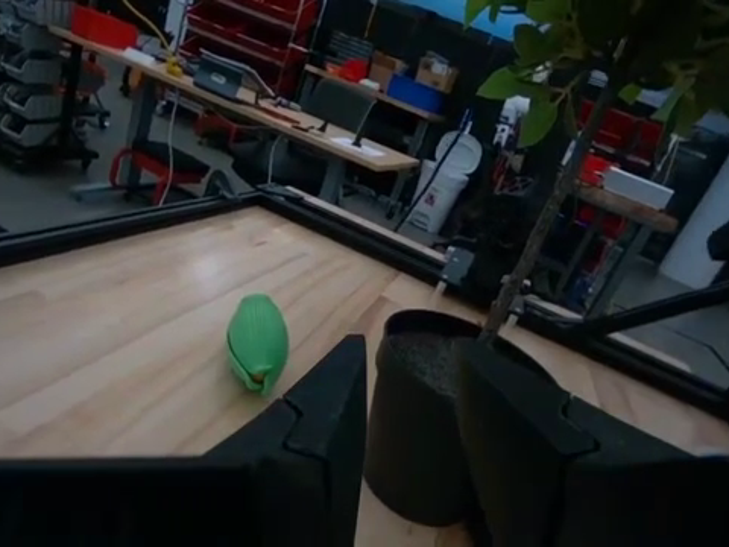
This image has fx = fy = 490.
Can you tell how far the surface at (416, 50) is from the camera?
~152 inches

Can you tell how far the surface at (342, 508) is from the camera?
~3 inches

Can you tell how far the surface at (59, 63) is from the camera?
~121 inches

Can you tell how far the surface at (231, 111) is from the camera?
~91 inches

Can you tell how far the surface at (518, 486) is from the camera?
~3 inches

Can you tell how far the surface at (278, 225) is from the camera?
~28 inches

